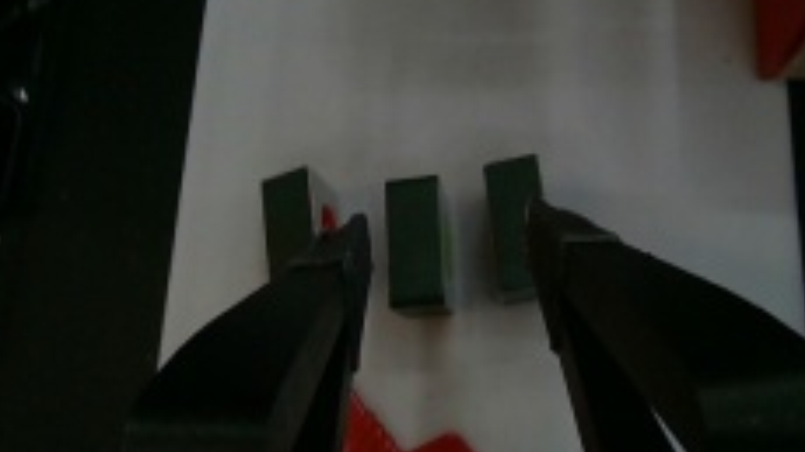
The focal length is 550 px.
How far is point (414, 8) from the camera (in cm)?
24.6
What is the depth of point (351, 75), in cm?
24.3
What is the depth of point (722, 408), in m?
0.071
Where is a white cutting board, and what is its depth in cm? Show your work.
Location: (369, 22)
Edges: (189, 132), (793, 208)
Size in pixels = √((793 - 189)² + (208 - 132)²) = 609 px
Real size ≈ 25.4 cm
Distance = focal length × real size / size in pixels = 550 × 25.4 / 609 = 22.9 cm
